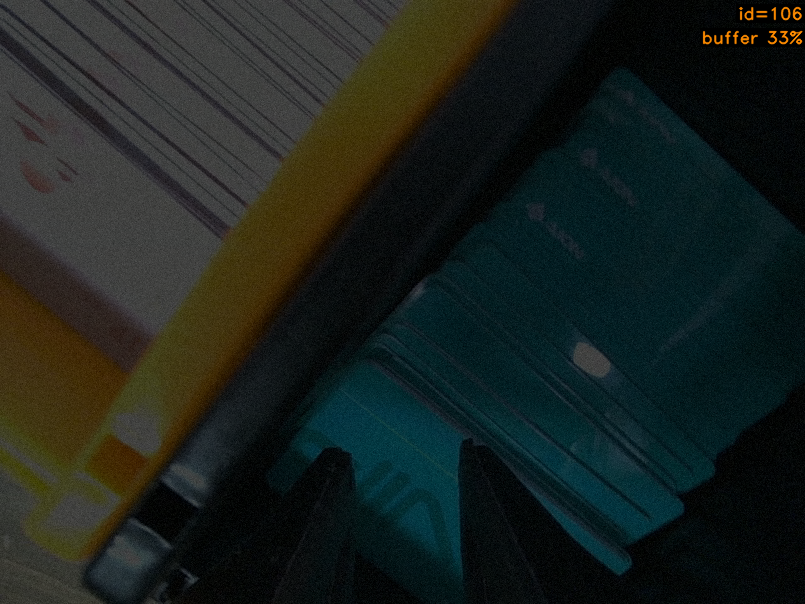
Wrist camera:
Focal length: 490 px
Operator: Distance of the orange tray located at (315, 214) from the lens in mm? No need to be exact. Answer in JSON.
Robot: {"answer_mm": 63}
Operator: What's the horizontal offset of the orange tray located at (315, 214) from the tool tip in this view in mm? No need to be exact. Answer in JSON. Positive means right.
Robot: {"right_mm": -12}
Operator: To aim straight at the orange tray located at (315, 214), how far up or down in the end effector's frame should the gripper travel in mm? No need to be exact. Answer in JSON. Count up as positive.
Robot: {"up_mm": 54}
